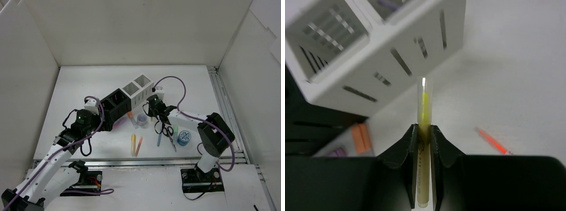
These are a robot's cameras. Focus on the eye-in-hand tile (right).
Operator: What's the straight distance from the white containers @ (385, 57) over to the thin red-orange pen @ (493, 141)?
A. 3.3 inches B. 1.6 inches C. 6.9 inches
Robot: C.
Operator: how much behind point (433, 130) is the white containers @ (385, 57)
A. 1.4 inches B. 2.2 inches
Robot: B.
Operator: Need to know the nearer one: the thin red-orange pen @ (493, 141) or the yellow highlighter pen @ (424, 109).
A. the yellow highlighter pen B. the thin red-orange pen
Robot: A.
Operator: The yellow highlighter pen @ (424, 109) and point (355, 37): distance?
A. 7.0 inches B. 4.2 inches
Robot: A.
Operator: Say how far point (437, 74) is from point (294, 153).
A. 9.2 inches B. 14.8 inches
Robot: A.
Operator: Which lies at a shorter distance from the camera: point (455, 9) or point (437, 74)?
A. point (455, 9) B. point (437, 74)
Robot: A.
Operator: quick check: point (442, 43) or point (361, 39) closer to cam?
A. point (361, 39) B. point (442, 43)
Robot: A.
